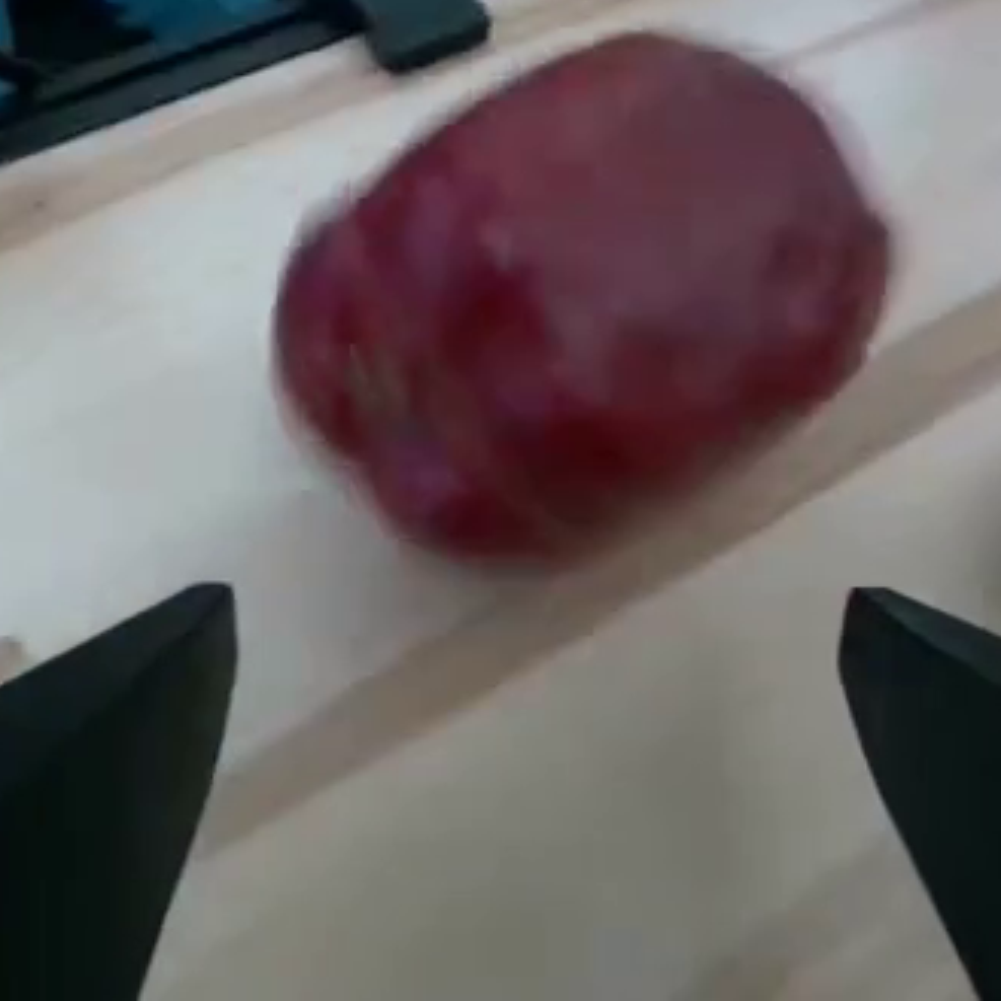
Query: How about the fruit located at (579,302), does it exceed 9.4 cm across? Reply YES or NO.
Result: NO.
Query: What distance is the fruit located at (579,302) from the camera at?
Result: ~10.7 cm.
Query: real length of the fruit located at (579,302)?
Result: ~7.2 cm.
